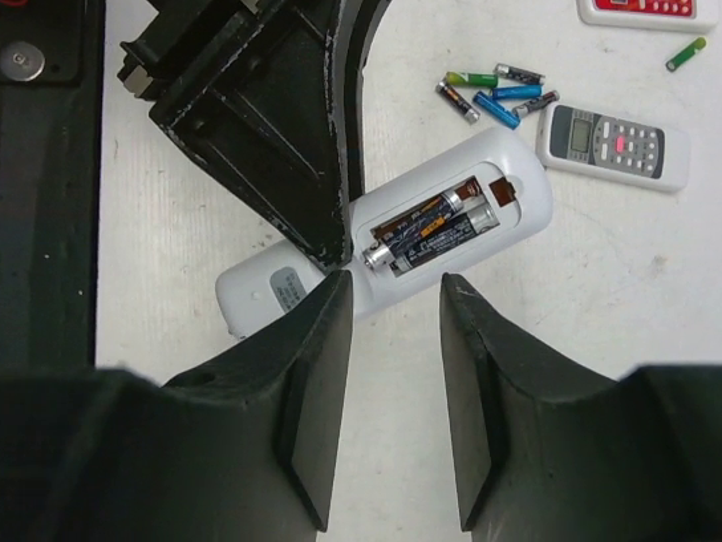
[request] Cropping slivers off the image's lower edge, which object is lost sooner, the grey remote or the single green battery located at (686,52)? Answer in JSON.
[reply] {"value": "the grey remote"}
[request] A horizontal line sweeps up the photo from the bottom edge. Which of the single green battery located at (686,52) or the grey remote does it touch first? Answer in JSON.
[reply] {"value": "the grey remote"}
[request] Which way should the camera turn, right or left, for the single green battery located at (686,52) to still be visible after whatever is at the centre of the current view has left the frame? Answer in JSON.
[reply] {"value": "right"}
